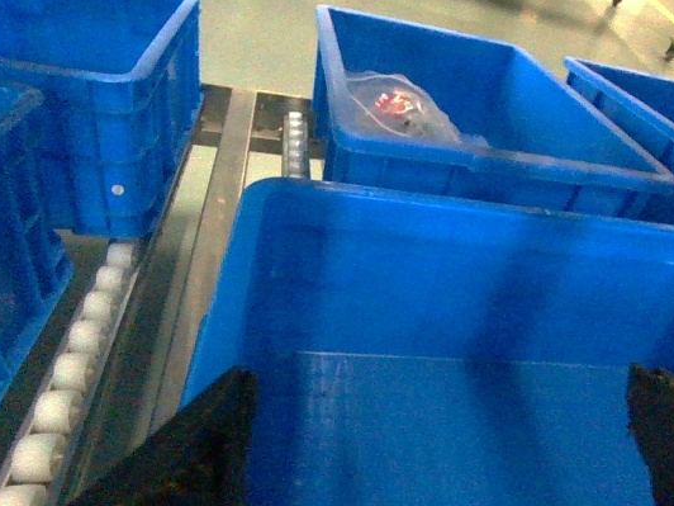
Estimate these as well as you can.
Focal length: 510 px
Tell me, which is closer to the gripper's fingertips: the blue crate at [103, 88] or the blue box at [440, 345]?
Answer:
blue box
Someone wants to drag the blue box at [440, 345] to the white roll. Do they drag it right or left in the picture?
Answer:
left
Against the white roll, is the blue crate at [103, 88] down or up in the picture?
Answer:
up
